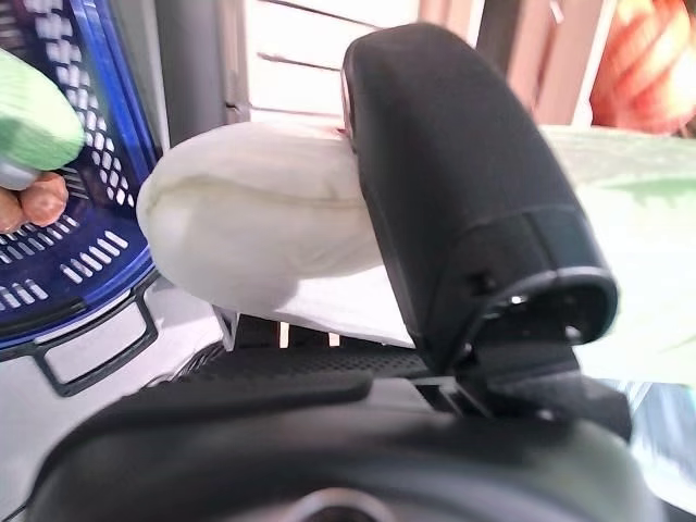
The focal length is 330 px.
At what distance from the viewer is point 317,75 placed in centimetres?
53.8

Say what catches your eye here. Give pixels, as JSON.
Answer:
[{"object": "white stem", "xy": [251, 239]}]

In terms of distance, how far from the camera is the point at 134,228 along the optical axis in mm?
510

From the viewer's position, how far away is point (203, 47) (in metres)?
0.463

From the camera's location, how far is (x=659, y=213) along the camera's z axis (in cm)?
8.7

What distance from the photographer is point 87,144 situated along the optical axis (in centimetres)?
46.8

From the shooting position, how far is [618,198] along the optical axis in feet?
0.288

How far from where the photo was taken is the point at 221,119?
19.72 inches

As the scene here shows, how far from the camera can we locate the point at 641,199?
0.087m
